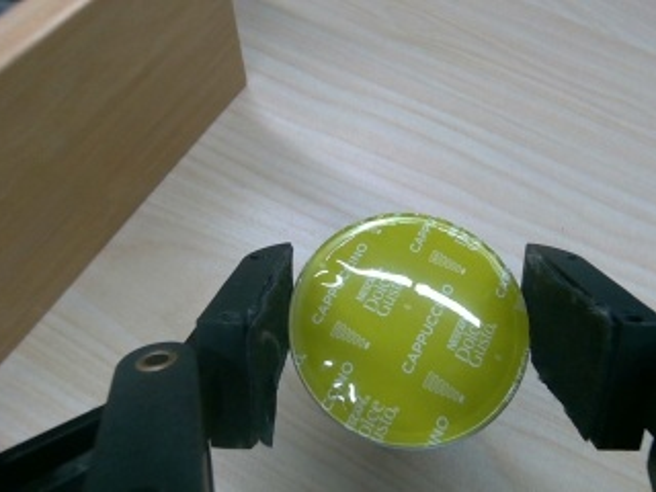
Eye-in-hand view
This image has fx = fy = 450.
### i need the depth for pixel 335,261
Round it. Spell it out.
three inches

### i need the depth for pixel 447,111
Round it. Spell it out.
eight inches

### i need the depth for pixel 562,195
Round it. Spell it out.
seven inches

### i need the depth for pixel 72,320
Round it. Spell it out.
six inches

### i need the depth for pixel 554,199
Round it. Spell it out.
seven inches

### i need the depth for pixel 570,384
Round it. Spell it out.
three inches

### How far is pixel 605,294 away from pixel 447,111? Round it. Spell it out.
six inches

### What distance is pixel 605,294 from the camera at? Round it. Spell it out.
three inches

